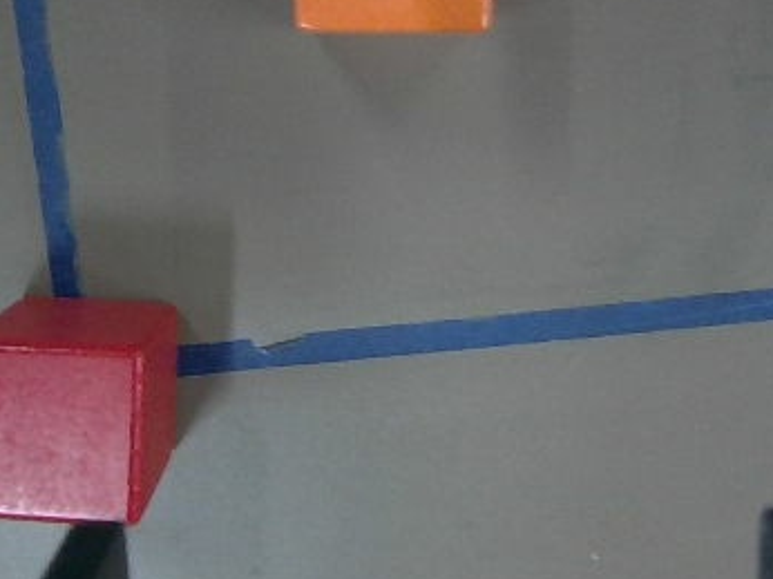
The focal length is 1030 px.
(1) How far is the red block laterally from where the fingertips are? Write numbers in words.
Solution: Nine centimetres left.
(2) Depth reading at the red block? Write numbers in words.
Solution: Twenty-seven centimetres.
